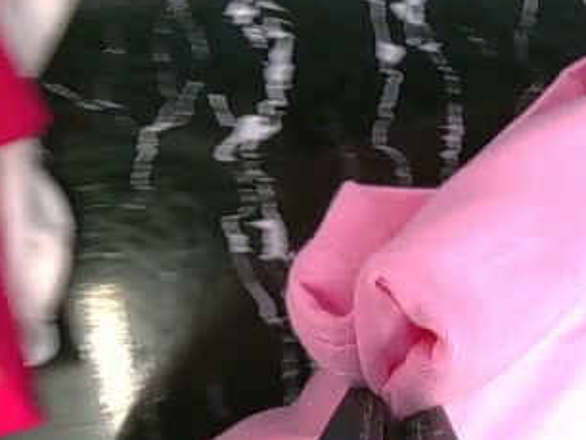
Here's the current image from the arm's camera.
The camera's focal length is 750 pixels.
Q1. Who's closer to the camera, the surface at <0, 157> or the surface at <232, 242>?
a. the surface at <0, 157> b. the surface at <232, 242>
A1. a. the surface at <0, 157>

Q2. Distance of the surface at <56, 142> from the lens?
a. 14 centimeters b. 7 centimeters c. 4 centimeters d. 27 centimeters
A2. d. 27 centimeters

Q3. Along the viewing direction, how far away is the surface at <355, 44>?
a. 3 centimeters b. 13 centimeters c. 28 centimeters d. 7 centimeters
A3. c. 28 centimeters

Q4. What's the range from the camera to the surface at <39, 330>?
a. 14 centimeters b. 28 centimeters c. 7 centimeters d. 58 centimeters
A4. b. 28 centimeters

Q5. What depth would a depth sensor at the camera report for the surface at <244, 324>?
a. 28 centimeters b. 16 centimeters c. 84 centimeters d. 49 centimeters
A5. a. 28 centimeters

